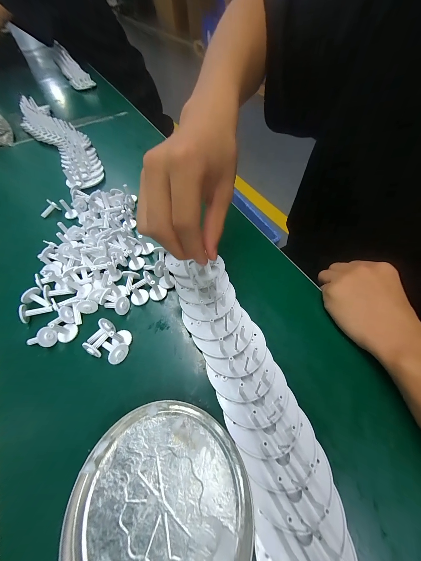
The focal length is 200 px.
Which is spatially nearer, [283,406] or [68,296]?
[283,406]

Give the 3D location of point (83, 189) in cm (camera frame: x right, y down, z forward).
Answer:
(-21.3, -15.4, 33.1)

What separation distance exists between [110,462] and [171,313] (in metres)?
0.131

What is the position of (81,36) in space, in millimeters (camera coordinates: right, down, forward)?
(-485, -916, 740)

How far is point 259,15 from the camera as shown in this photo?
0.208m

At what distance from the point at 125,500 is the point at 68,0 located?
1291 millimetres

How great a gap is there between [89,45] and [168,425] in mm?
1266

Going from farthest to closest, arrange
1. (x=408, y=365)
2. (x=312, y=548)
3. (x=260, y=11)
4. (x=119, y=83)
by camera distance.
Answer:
(x=119, y=83) > (x=260, y=11) > (x=408, y=365) > (x=312, y=548)

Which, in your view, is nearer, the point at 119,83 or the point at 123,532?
the point at 123,532

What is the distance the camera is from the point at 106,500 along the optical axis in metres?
0.146

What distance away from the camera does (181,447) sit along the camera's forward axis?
162mm

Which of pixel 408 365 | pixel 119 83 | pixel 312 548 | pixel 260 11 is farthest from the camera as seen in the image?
pixel 119 83

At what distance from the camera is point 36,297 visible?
224mm

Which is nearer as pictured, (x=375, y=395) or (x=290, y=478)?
(x=290, y=478)

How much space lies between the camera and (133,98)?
97.4cm

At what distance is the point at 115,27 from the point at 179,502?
137.4cm

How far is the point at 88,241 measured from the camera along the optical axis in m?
0.259

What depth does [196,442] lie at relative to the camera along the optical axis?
16.3 cm

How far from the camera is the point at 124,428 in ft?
0.547

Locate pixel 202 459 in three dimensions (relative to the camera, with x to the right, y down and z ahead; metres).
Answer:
(-0.006, 0.144, 0.158)

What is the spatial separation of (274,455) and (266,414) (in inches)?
1.01

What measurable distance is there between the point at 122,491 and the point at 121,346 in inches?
4.18

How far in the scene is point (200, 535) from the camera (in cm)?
13.7
